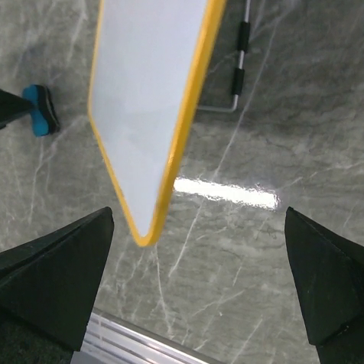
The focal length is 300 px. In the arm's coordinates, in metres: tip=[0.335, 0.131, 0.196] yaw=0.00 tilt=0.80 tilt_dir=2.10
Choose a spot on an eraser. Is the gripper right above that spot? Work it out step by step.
Eraser: at (40, 120)
Spot straight below the gripper: (286, 164)
Gap right in the image ≈ -0.344 m
Gap up in the image ≈ 0.043 m
Image right, in the arm's axes = (cos(yaw), sin(yaw)) = (cos(0.00), sin(0.00)) = (1.000, 0.000)
Image up, in the arm's axes = (-sin(yaw), cos(yaw)) = (0.000, 1.000)
Move = gap right × image right + gap up × image up = -0.344 × (1.000, 0.000) + 0.043 × (0.000, 1.000) = (-0.344, 0.043) m
Goal = tip + move = (0.335, 0.131) + (-0.344, 0.043) = (-0.009, 0.174) m
Length of the move = √((-0.344)² + 0.043²) = 0.347 m
Lined up (within 0.02 m)? 0.347 ≥ 0.02, so no
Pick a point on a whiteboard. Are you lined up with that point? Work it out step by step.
Whiteboard: at (149, 97)
Spot straight below the gripper: (286, 164)
Gap right in the image ≈ -0.047 m
Gap up in the image ≈ 0.060 m
Image right, in the arm's axes = (cos(yaw), sin(yaw)) = (cos(0.00), sin(0.00)) = (1.000, 0.000)
Image up, in the arm's axes = (-sin(yaw), cos(yaw)) = (0.000, 1.000)
Move = gap right × image right + gap up × image up = -0.047 × (1.000, 0.000) + 0.060 × (0.000, 1.000) = (-0.047, 0.060) m
Goal = tip + move = (0.335, 0.131) + (-0.047, 0.060) = (0.288, 0.191) m
Length of the move = √((-0.047)² + 0.060²) = 0.076 m
Lined up (within 0.02 m)? 0.076 ≥ 0.02, so no
